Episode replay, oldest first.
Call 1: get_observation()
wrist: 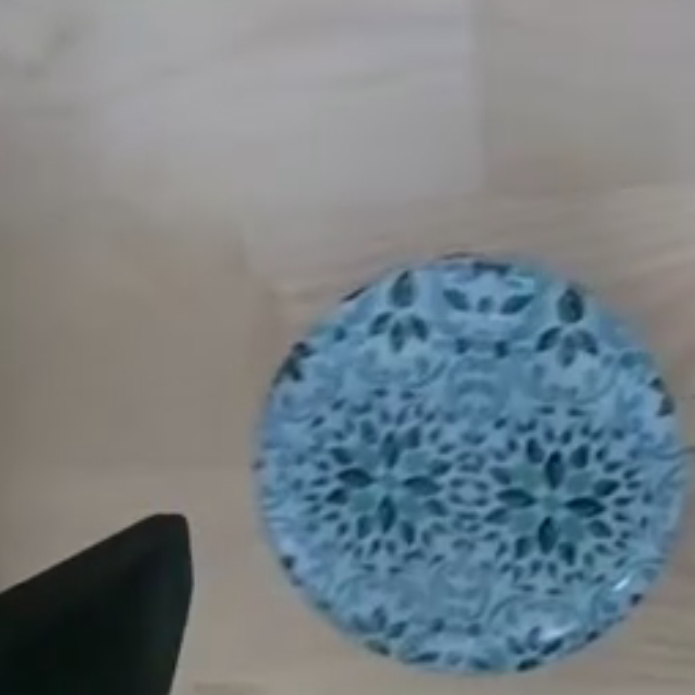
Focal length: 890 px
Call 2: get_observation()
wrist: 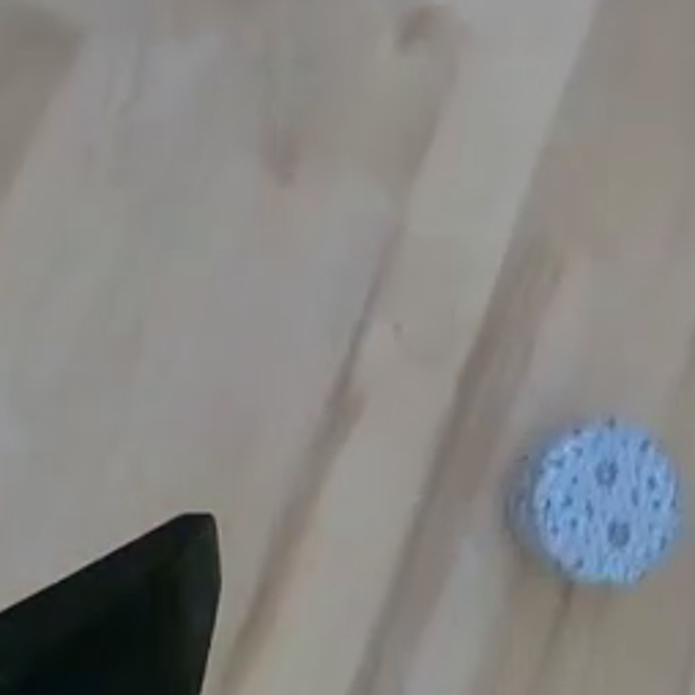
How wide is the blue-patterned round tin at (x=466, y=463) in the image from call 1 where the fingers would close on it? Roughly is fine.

61 millimetres

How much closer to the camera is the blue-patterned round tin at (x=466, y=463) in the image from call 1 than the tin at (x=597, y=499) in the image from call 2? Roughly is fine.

202 millimetres

